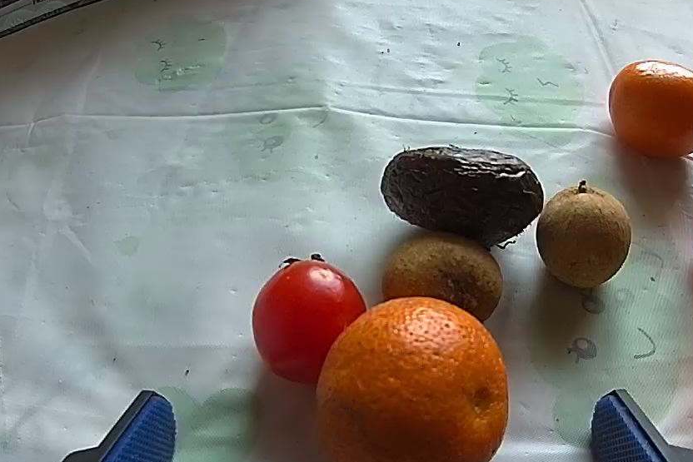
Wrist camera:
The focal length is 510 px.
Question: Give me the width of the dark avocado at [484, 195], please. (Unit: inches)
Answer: Approximately 0.8 inches.

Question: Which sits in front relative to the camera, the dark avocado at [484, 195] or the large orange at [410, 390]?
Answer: Looks like the large orange.

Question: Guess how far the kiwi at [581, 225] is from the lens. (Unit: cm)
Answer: Its depth is about 12.3 centimetres.

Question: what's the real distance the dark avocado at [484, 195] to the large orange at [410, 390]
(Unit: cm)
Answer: Around 5.6 centimetres.

